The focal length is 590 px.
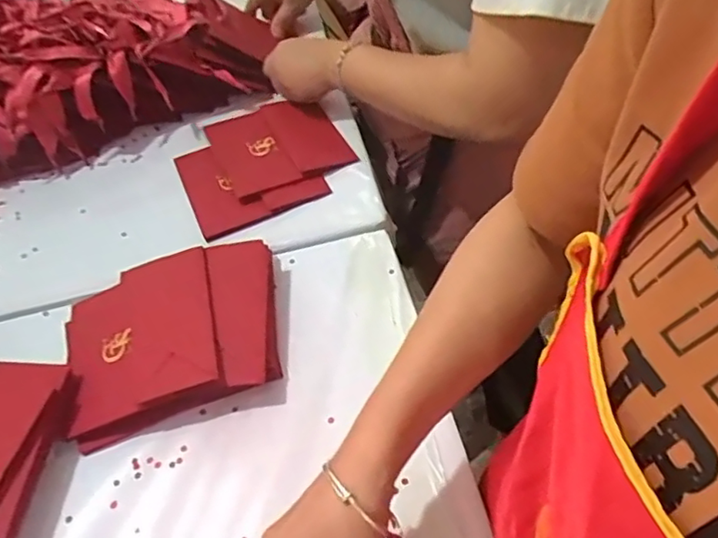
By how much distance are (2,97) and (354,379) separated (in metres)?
0.483

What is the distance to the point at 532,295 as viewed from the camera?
35.8 cm

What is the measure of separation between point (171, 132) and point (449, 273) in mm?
479

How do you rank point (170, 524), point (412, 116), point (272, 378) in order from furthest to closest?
point (412, 116)
point (272, 378)
point (170, 524)

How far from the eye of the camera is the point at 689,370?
164 mm

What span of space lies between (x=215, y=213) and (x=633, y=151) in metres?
0.480

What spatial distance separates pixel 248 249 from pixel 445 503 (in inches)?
11.22

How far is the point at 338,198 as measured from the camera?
622 mm

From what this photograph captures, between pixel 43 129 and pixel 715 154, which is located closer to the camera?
pixel 715 154

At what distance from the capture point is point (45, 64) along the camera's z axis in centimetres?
64.0

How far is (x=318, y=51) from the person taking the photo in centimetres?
67.7

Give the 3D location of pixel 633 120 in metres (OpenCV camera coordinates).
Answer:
(0.100, -0.054, 0.212)

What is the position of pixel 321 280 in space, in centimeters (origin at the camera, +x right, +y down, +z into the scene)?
(-3.6, 1.2, 57.4)

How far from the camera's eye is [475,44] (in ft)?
1.646

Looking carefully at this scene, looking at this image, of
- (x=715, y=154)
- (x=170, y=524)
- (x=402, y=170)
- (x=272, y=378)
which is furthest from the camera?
(x=402, y=170)

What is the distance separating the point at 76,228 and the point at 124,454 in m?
0.275

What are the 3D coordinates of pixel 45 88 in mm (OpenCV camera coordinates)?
(-332, -192, 641)

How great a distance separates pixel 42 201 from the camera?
671mm

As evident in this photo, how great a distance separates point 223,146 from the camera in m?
0.682

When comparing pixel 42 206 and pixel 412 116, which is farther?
pixel 42 206

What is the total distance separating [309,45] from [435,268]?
316 millimetres

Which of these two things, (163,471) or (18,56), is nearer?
(163,471)

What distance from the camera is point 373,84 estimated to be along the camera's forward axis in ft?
1.910
